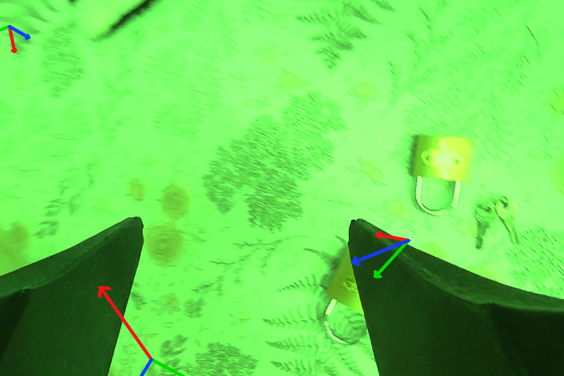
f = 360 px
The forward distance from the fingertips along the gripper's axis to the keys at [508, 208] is 7 cm.
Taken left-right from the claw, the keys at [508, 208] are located 19 cm right.
